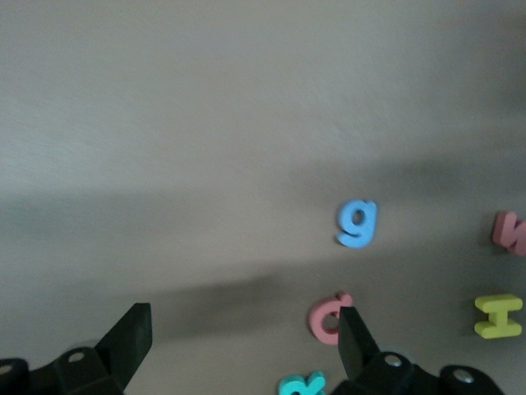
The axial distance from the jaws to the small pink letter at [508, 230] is 7.1 centimetres.
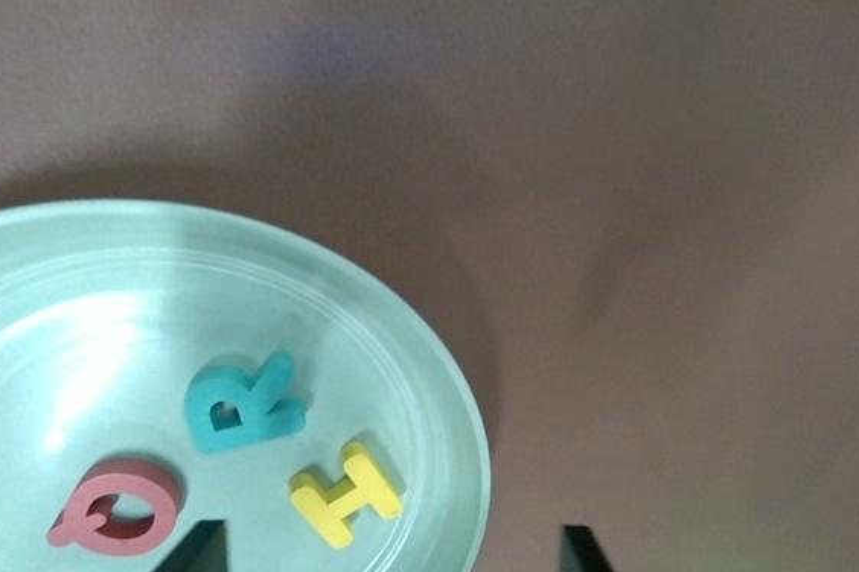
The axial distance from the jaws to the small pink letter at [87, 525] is 1.6 centimetres.
